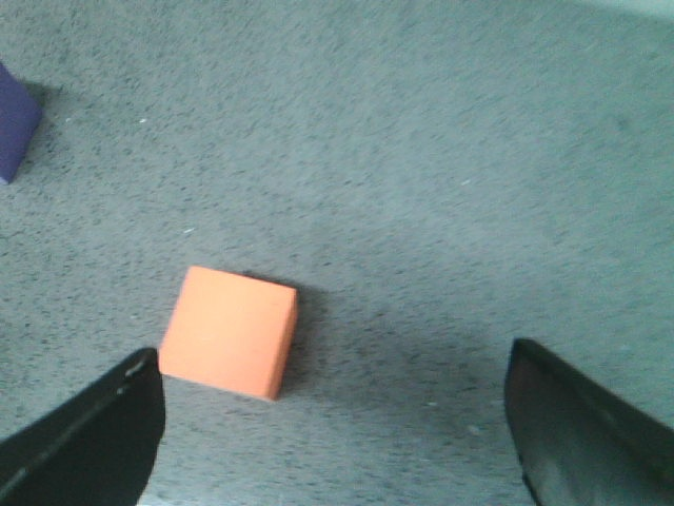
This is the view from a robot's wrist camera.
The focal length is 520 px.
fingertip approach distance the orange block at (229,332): 15 centimetres
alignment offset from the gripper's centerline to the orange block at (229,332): 6 centimetres to the left, 7 centimetres down
